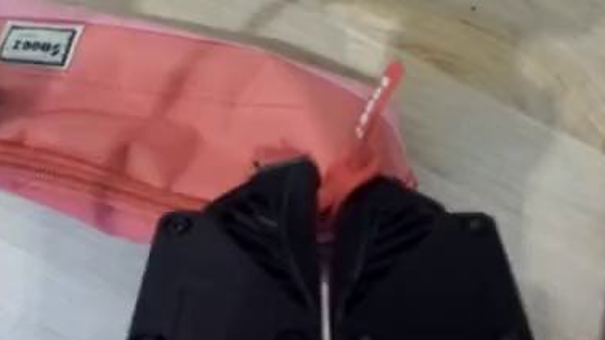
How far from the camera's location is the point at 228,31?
0.28 metres

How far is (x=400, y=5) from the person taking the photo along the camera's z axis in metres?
0.27

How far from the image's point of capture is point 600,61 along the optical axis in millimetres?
269

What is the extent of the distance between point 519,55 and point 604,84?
4.3cm

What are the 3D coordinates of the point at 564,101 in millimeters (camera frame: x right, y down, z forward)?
(125, -33, 275)

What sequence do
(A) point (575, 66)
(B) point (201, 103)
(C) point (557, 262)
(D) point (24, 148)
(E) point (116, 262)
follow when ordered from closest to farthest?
(D) point (24, 148), (B) point (201, 103), (A) point (575, 66), (C) point (557, 262), (E) point (116, 262)

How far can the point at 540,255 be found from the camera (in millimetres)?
297

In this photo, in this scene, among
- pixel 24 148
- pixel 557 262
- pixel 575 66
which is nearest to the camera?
pixel 24 148

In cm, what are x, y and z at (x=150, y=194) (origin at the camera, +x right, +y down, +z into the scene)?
(-5.7, 0.9, 22.2)

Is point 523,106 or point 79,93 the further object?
point 523,106

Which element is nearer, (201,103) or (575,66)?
(201,103)

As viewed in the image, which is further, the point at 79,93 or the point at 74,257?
the point at 74,257

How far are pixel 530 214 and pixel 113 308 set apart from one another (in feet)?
0.74

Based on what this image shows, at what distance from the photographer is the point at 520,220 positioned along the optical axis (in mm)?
293

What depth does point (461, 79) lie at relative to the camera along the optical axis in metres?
0.28

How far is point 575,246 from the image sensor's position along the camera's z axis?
294 mm

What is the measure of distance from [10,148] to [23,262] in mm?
133

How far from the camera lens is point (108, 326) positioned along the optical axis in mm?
329

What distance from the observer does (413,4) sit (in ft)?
0.89

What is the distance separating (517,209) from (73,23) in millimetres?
225

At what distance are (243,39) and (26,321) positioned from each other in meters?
0.20

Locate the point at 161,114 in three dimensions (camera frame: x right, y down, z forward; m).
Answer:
(-0.056, -0.022, 0.236)

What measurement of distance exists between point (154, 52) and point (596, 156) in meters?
0.21
